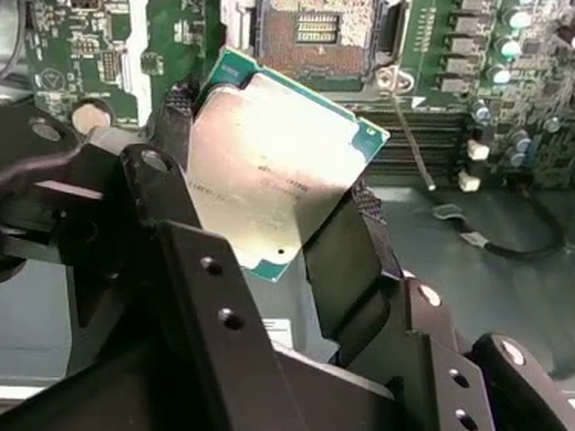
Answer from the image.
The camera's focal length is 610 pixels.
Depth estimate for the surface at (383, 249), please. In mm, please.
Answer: It's about 140 millimetres away.
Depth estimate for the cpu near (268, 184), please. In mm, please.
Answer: It's about 152 millimetres away.
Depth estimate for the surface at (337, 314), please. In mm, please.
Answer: It's about 141 millimetres away.
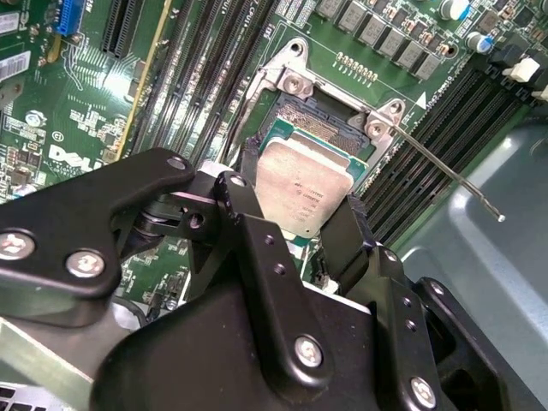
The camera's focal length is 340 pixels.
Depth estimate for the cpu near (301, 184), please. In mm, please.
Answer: It's about 147 millimetres away.
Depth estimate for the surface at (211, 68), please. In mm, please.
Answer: It's about 147 millimetres away.
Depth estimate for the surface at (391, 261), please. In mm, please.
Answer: It's about 120 millimetres away.
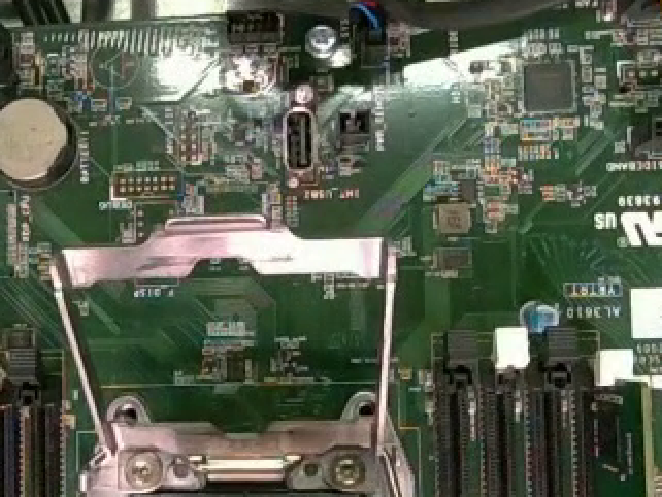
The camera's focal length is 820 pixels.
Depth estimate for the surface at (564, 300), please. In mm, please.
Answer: It's about 194 millimetres away.
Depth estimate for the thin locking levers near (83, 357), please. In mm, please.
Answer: It's about 181 millimetres away.
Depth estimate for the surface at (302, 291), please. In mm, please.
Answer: It's about 192 millimetres away.
